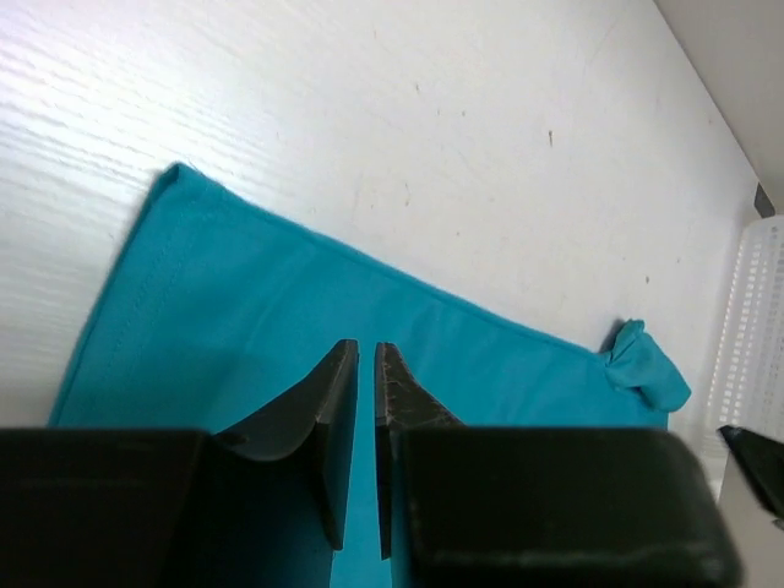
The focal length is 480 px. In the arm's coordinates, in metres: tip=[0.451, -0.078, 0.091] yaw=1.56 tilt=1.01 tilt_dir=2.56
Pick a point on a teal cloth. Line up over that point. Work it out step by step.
Teal cloth: pixel (227, 299)
Going straight down, the gripper lands at: (255, 325)
Error right in the picture ≈ -0.013 m
Error up in the picture ≈ 0.012 m
Picture right, in the arm's axes = (cos(yaw), sin(yaw)) = (cos(1.56), sin(1.56)) = (0.011, 1.000)
Picture up, in the arm's axes = (-sin(yaw), cos(yaw)) = (-1.000, 0.011)
Move = error right · picture right + error up · picture up = -0.013 · (0.011, 1.000) + 0.012 · (-1.000, 0.011) = (-0.012, -0.013) m
Target = tip + move = (0.451, -0.078) + (-0.012, -0.013) = (0.439, -0.091) m
Distance to move = √((-0.012)² + (-0.013)²) = 0.018 m
Already lined up (within 0.02 m)? 0.018 < 0.02, so yes
